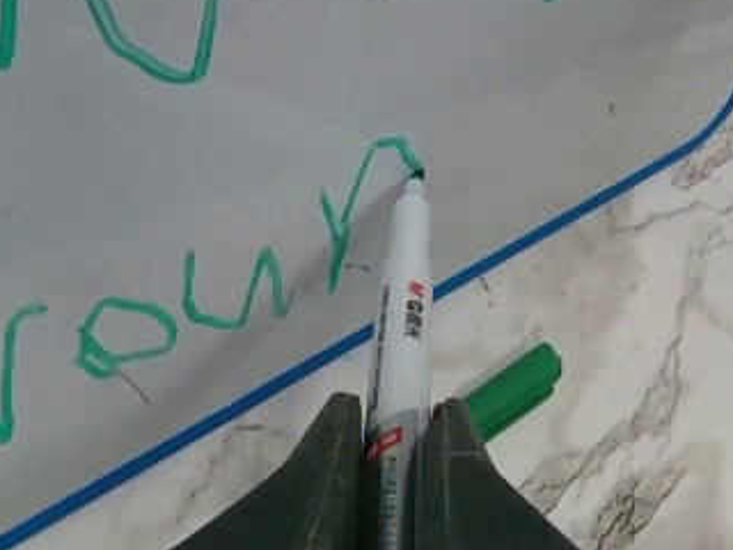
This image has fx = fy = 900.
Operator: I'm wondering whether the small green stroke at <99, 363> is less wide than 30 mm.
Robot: yes
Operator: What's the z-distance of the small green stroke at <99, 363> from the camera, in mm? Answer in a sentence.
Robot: In camera coordinates, the small green stroke at <99, 363> has a depth of 173 mm.
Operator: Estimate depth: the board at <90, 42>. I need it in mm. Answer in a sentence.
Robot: The board at <90, 42> lies at roughly 123 mm from the camera.
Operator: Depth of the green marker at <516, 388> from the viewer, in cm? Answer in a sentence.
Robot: The camera is separated from the green marker at <516, 388> by 24.6 cm.
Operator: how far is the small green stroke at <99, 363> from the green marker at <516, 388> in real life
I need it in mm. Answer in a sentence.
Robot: The 3D distance between the green marker at <516, 388> and the small green stroke at <99, 363> comes to 114 mm.
